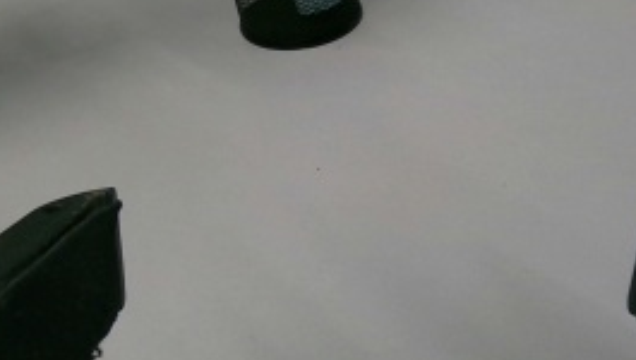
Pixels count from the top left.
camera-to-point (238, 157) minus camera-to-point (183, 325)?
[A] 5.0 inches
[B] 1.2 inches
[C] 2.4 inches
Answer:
C
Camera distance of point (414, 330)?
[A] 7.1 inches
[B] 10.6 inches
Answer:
A
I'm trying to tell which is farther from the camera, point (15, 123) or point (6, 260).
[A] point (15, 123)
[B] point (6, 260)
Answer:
A
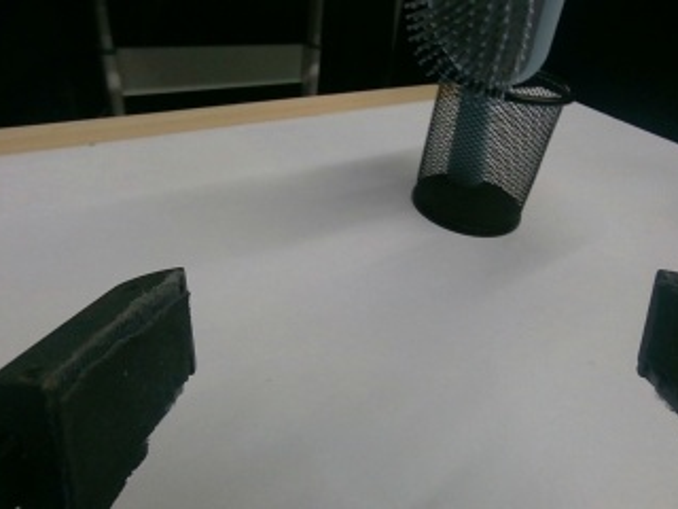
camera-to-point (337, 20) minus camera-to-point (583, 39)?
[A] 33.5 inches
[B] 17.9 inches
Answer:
A
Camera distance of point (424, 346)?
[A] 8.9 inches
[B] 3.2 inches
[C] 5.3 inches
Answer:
A
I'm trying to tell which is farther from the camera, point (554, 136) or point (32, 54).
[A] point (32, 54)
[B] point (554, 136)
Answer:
A
